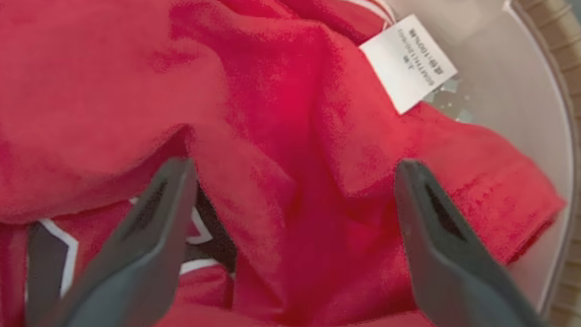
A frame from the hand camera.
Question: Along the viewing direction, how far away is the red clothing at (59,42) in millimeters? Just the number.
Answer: 134

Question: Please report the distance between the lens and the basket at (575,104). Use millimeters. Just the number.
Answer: 145

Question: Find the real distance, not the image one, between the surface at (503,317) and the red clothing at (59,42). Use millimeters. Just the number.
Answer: 126

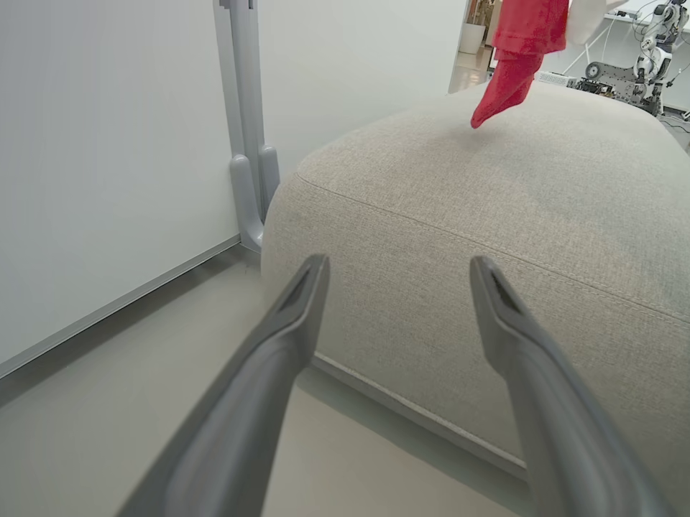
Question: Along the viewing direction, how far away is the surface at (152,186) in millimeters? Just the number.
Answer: 544

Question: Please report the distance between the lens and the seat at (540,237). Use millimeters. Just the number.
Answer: 289

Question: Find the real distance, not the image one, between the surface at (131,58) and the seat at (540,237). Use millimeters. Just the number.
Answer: 522

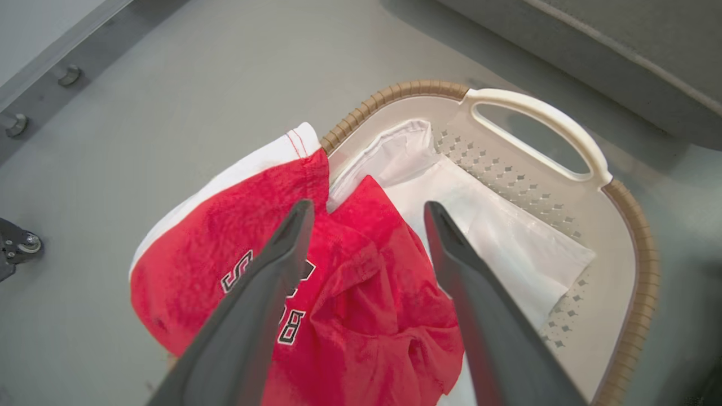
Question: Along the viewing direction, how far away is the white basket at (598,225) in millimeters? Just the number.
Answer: 199

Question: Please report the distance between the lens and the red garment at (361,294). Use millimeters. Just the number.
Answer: 189

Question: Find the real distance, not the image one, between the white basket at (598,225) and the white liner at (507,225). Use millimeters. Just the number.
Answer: 71

